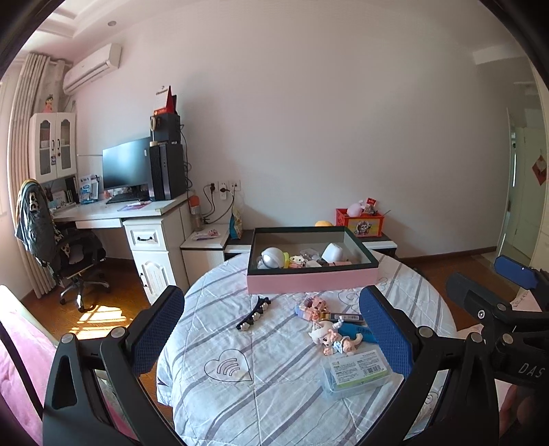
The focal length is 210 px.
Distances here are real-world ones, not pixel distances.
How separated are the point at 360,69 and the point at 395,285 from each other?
1684 mm

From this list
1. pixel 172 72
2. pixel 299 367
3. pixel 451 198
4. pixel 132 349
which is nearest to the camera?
pixel 132 349

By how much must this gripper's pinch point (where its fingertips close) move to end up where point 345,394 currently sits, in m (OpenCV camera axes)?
(0.093, 0.173, 0.056)

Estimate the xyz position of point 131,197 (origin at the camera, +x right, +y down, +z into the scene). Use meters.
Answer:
(-1.067, -0.224, 1.372)

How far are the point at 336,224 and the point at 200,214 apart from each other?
3.466ft

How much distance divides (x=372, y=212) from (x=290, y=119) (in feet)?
3.067

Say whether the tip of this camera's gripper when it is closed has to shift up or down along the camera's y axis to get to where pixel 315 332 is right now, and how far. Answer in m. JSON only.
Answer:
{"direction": "down", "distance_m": 0.124}

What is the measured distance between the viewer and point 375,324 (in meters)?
0.084

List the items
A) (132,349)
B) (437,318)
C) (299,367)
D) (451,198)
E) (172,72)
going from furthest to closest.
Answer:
(451,198)
(172,72)
(437,318)
(299,367)
(132,349)

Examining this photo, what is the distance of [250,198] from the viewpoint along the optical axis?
157.8 centimetres

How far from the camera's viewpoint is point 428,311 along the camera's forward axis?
30.5cm

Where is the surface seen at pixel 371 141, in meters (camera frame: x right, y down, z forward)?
(0.789, -0.664, 1.424)

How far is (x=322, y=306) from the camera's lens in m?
0.353

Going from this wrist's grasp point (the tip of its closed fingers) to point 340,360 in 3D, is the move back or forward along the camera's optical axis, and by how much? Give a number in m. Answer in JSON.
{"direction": "forward", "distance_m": 0.090}

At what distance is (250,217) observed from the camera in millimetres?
1624

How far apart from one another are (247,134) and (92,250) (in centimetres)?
154.0

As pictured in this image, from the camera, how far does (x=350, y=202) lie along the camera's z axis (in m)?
1.577

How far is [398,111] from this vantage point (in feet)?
4.366

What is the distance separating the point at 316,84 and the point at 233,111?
0.659m

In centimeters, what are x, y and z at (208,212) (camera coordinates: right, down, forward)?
(-48.3, -10.3, 159.7)

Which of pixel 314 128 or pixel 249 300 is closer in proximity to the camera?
pixel 249 300

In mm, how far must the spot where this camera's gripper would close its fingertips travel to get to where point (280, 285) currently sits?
298

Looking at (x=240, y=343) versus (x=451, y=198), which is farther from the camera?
(x=451, y=198)

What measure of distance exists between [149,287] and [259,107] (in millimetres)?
1492

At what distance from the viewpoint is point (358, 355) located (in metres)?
0.223

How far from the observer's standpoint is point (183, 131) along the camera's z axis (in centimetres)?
141.3

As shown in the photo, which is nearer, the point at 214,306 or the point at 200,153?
the point at 214,306
